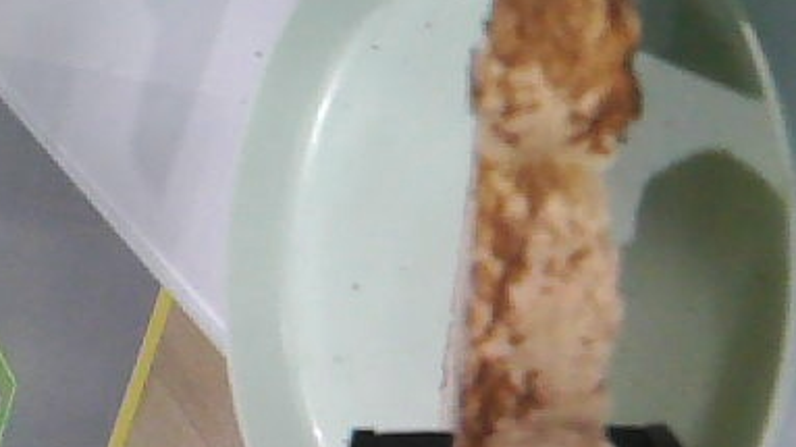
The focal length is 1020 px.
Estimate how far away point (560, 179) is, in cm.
9.7
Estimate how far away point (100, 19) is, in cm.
43.1
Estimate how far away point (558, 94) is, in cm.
9.4
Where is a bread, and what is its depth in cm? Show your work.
Location: (555, 98)
Edge pixels: (470, 290), (617, 297)
Span in pixels = sqrt((617 - 470)^2 + (297 - 290)^2) = 147 px
Real span ≈ 1.4 cm
Distance from the camera = focal length * real span / span in pixels = 1020 * 1.4 / 147 = 9.7 cm
